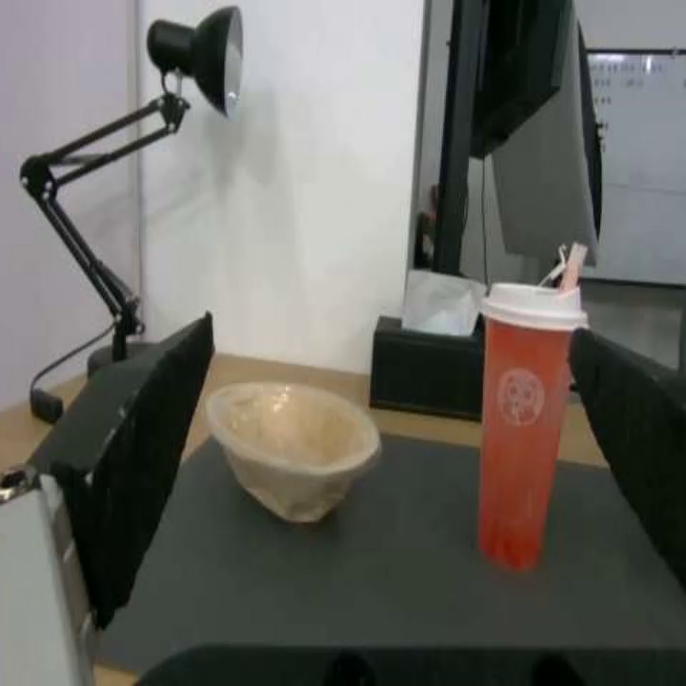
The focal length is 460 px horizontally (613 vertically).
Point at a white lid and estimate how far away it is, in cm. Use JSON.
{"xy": [521, 306], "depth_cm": 38.4}
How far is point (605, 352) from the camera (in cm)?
11.6
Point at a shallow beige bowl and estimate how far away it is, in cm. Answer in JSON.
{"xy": [298, 444], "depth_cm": 53.1}
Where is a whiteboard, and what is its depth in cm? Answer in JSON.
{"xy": [660, 101], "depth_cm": 239.5}
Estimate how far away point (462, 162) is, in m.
0.940
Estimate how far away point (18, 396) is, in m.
0.989
